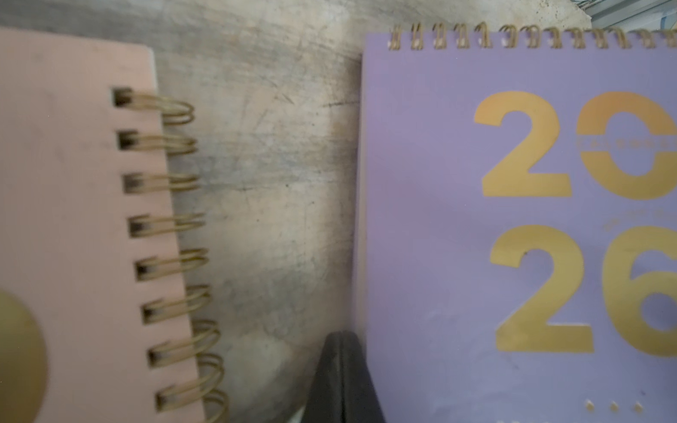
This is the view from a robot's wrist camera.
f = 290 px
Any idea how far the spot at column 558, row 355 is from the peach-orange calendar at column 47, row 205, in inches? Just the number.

5.5

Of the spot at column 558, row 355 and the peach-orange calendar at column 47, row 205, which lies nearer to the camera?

peach-orange calendar at column 47, row 205

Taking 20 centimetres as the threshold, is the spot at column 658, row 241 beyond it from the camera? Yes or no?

No

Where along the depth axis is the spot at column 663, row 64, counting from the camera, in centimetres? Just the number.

9.5

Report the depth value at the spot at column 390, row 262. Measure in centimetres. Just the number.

10.2

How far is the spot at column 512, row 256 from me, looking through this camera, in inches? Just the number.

3.8

